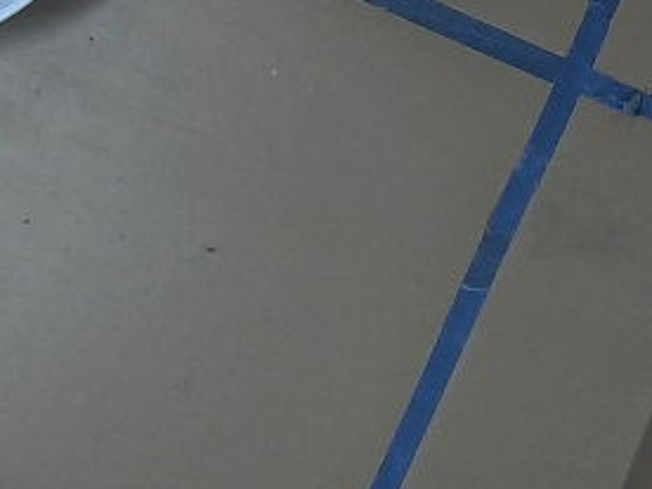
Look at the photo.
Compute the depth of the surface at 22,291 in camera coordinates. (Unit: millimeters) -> It's about 418 millimeters away.
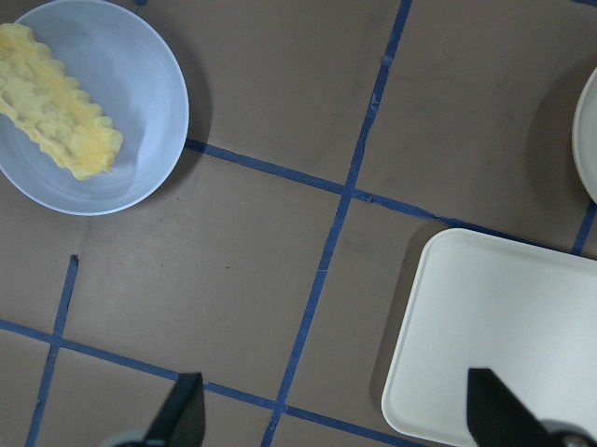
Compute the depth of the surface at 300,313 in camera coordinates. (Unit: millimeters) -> It's about 448 millimeters away.
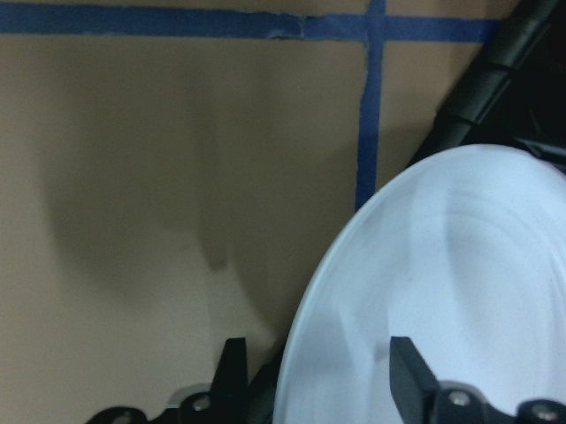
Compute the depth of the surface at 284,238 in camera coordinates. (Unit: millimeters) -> It's about 194 millimeters away.
